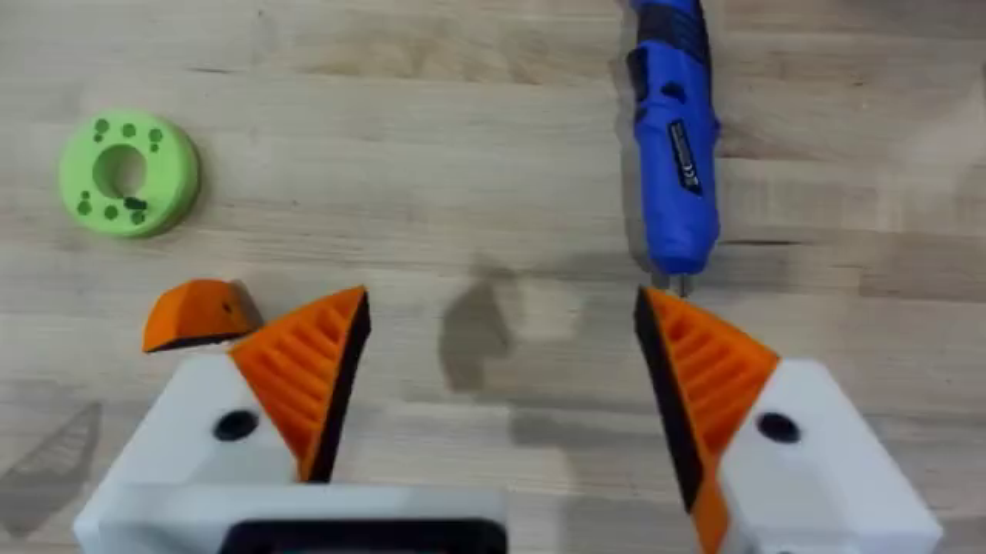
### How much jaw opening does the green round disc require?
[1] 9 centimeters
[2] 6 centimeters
1

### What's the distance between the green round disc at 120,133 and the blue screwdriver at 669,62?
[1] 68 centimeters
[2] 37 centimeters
2

